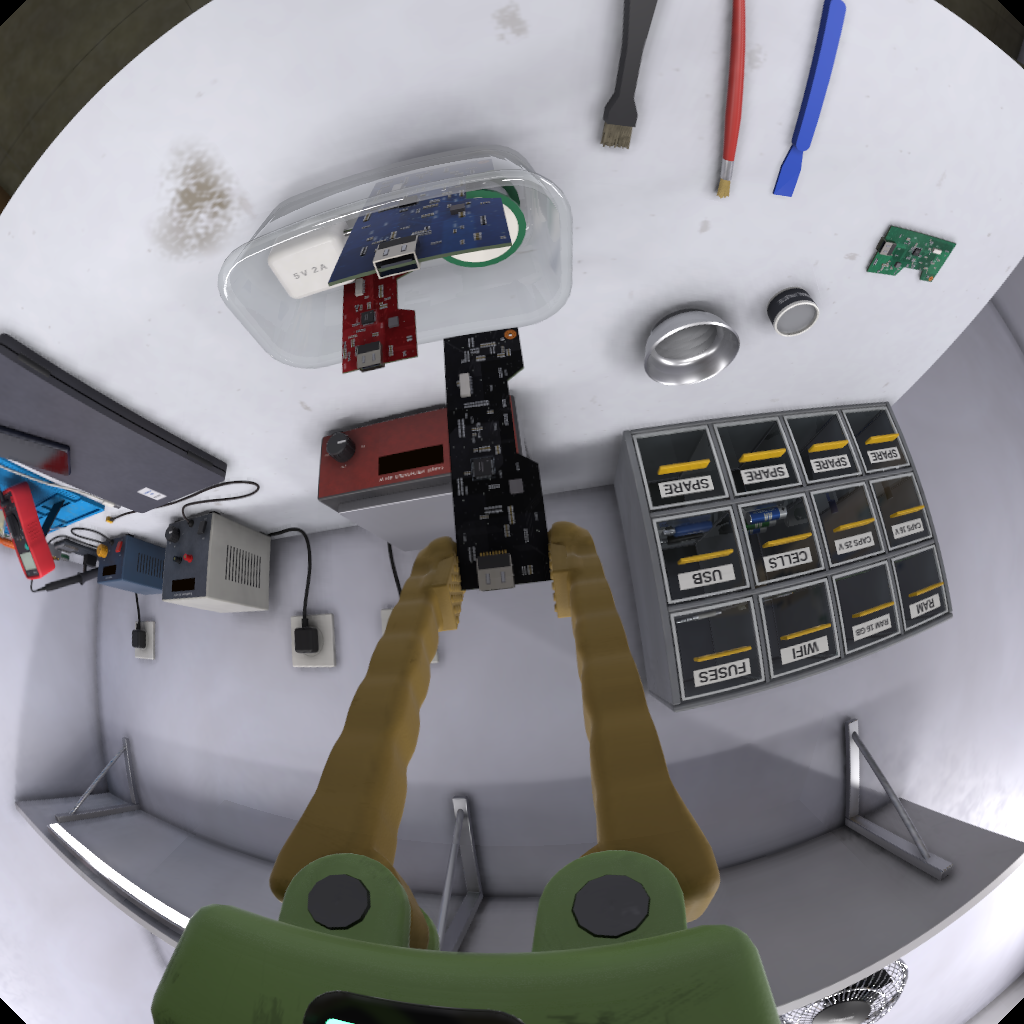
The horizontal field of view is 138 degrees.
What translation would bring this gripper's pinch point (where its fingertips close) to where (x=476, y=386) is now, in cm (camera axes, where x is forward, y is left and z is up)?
(1.0, 1.3, 7.5)

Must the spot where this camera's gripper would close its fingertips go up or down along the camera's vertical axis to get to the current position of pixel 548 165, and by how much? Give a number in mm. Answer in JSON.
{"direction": "up", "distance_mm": 195}

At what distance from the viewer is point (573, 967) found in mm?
20

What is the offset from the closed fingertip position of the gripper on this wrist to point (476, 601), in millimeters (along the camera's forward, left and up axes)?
(413, 47, -105)

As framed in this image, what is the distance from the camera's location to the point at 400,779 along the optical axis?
70 mm

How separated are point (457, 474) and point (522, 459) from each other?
2.7 centimetres

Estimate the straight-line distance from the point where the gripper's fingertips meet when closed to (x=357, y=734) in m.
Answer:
0.106

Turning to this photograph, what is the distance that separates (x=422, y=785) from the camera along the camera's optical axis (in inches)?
20.18

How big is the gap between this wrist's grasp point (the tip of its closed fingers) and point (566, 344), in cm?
20.7

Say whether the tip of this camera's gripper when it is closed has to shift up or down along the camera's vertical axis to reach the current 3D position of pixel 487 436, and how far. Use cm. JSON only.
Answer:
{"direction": "up", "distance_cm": 5.1}

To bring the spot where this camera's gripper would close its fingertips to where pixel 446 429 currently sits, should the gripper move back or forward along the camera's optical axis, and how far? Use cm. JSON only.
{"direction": "forward", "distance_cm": 18.4}

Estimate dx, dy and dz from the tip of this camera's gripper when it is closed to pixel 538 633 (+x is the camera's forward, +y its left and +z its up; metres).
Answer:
(0.386, -0.038, -0.144)

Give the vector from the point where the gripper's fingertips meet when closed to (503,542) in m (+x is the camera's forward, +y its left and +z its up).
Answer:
(-0.008, 0.001, 0.008)

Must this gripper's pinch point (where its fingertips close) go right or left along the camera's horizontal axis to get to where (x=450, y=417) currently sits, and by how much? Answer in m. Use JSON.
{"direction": "left", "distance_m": 0.024}

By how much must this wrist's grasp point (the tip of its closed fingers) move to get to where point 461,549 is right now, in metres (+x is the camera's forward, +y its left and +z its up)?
(-0.007, 0.017, 0.005)

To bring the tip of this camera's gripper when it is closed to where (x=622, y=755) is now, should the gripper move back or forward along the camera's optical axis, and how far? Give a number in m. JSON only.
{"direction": "back", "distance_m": 0.111}

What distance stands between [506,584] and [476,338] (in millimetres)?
115

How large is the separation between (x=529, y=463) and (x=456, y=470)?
0.099 ft

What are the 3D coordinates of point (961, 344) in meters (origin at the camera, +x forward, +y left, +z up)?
(0.564, -1.114, 0.415)

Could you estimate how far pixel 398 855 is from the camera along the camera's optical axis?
47.9cm
